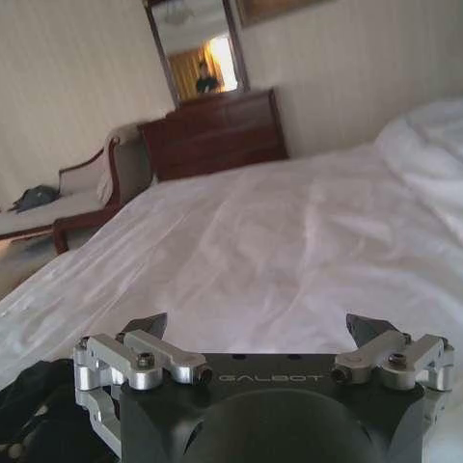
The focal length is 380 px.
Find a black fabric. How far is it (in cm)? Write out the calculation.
Pixel: (41, 195)
Edge pixels: (14, 204), (56, 190)
Size in pixels = sqrt((56 - 14)^2 + (204 - 190)^2) = 44 px
True size ≈ 42.4 cm
Depth = focal length * true size / size in pixels = 380 * 42.4 / 44 = 366.2 cm
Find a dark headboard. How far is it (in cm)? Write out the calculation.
Pixel: (230, 130)
Edge pixels: (147, 147), (280, 121)
Size in pixels = sqrt((280 - 147)^2 + (147 - 121)^2) = 136 px
True size ≈ 109.4 cm
Depth = focal length * true size / size in pixels = 380 * 109.4 / 136 = 305.7 cm
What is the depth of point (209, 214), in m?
1.10
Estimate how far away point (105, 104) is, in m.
3.48
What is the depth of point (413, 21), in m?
2.87
